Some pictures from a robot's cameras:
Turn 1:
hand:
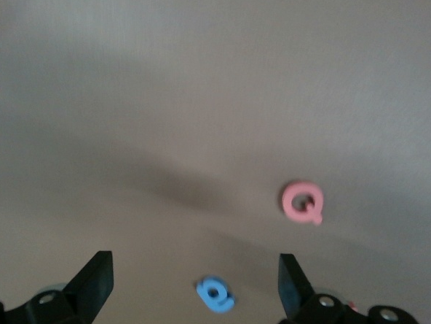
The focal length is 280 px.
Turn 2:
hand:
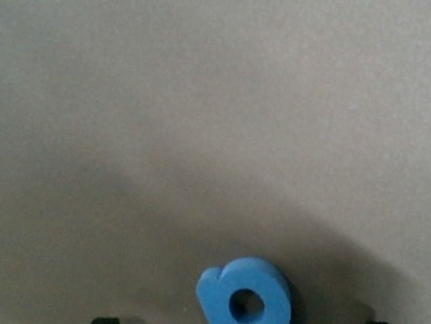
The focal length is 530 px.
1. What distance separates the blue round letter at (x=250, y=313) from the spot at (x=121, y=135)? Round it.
6 cm.
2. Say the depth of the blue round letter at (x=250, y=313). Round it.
15 cm.
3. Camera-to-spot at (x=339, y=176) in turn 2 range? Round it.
14 cm.
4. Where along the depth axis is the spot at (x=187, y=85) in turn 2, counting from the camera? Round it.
14 cm.
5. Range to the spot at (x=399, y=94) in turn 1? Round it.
21 cm.
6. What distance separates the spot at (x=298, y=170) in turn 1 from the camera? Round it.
23 cm.
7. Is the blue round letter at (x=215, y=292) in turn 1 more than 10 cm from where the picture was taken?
Yes.
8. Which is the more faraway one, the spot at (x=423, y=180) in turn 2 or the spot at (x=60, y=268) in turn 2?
The spot at (x=60, y=268) in turn 2.
